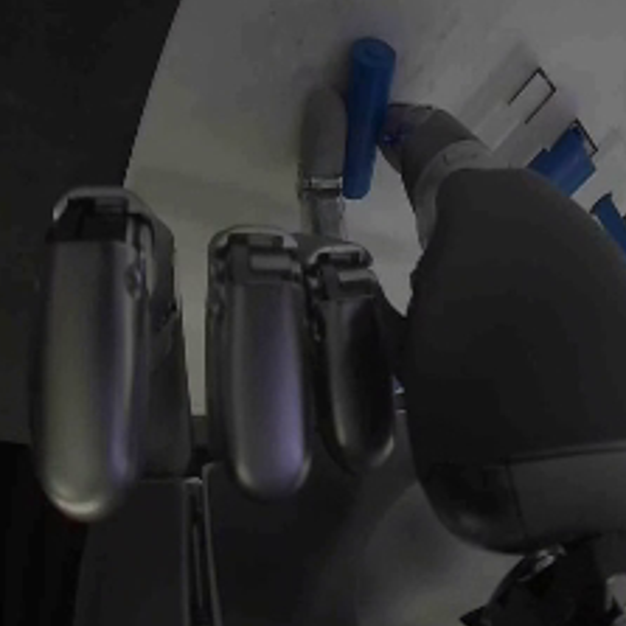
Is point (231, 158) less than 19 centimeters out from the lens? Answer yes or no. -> Yes.
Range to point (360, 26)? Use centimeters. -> 10.5 centimeters.
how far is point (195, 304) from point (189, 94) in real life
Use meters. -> 0.105 meters.
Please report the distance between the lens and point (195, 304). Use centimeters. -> 20.3 centimeters.
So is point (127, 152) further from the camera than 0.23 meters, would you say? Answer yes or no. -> No.
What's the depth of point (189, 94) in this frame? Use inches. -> 4.5 inches.
